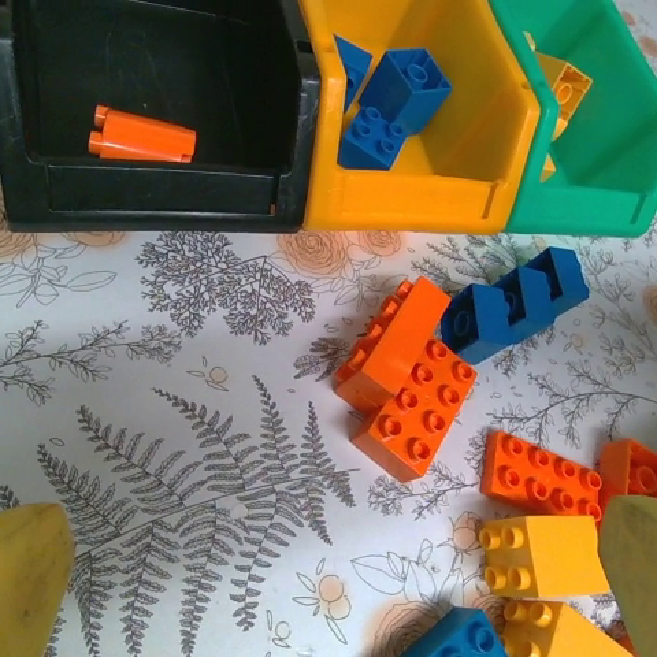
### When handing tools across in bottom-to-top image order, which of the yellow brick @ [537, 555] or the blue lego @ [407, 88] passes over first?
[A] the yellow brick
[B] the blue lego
[A]

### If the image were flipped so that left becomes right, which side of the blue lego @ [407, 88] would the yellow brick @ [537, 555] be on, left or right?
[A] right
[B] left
[B]

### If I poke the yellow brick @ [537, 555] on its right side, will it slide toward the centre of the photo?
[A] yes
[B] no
[A]

